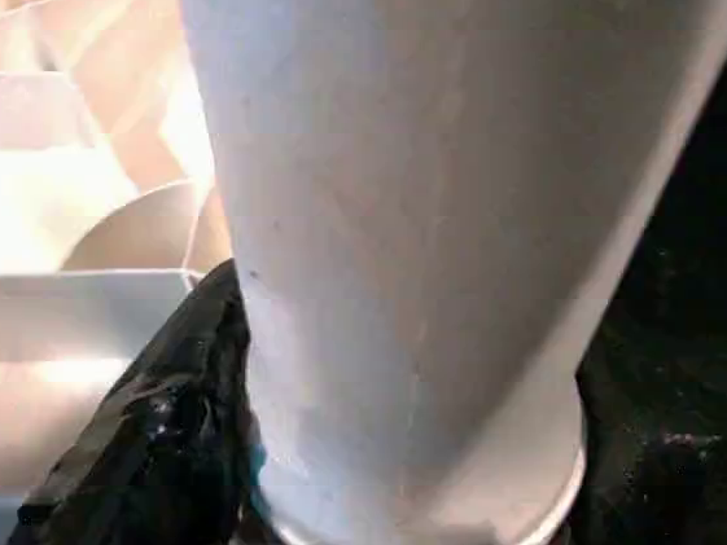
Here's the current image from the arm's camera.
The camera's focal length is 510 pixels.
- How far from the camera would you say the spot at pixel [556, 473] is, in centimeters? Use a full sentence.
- Along the camera's viewing axis, the spot at pixel [556, 473] is 7.6 cm out.
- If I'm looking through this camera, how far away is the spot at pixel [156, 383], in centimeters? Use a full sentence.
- The distance between the lens and the spot at pixel [156, 383] is 6.5 cm.
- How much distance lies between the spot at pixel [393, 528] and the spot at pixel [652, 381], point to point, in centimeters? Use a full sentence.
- The direct distance between the spot at pixel [393, 528] and the spot at pixel [652, 381] works out to 4.2 cm.
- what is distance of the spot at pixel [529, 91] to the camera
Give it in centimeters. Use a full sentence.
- Seen from the camera, the spot at pixel [529, 91] lies at a depth of 4.0 cm.
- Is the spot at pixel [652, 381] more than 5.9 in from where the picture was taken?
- No
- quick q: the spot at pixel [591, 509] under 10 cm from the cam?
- Yes
